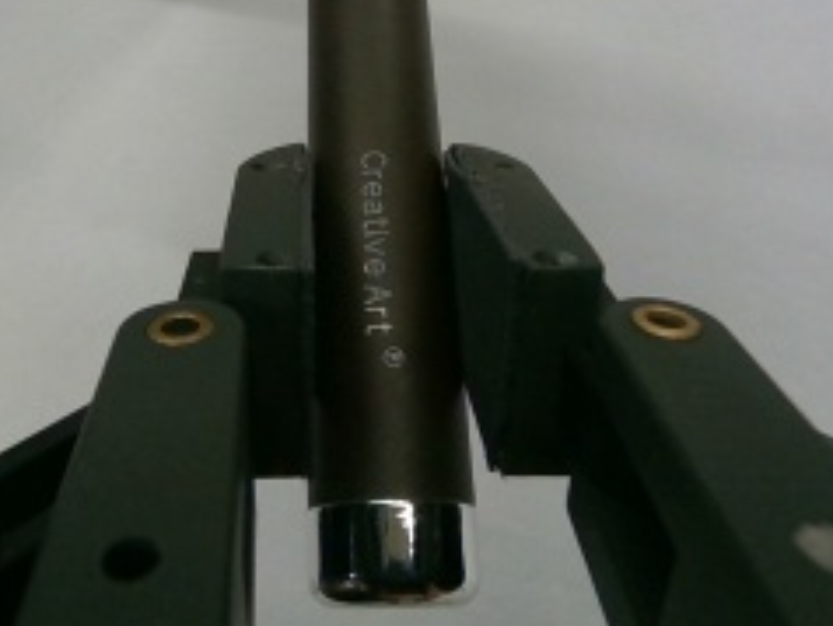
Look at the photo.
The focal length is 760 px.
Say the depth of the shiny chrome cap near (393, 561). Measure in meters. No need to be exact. I'd estimate 0.07m.
